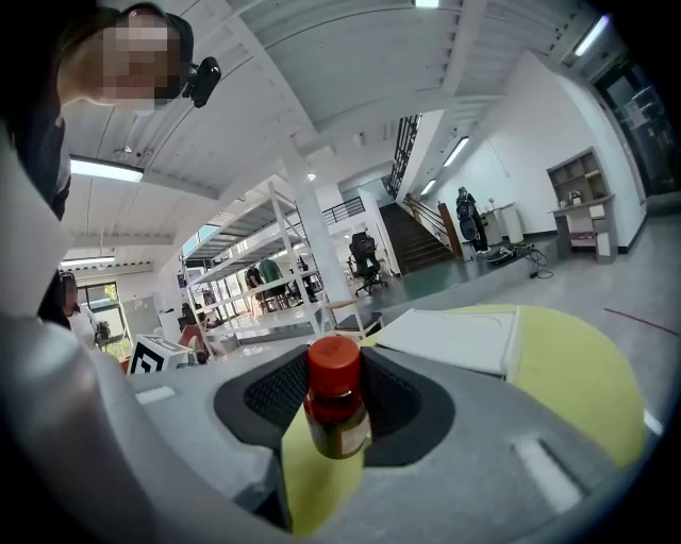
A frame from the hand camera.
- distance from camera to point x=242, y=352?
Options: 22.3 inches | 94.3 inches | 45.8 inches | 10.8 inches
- 94.3 inches
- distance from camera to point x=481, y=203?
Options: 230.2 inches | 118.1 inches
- 118.1 inches
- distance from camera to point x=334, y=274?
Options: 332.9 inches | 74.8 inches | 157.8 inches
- 74.8 inches
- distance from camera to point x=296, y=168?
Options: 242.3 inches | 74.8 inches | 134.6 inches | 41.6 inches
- 74.8 inches
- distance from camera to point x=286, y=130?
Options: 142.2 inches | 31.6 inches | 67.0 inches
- 67.0 inches
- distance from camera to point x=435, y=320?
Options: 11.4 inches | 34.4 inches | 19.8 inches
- 11.4 inches
